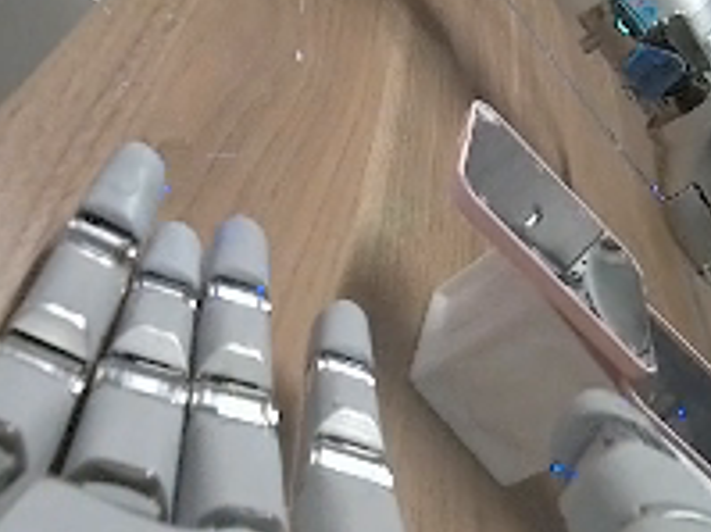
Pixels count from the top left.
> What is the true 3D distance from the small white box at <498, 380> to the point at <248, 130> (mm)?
~110 millimeters
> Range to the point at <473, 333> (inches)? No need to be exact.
~10 inches
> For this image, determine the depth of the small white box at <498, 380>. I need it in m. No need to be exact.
~0.25 meters
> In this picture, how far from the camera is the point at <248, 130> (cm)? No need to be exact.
~26 centimeters
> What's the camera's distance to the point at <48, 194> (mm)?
~185 millimeters
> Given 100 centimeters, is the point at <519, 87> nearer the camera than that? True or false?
true
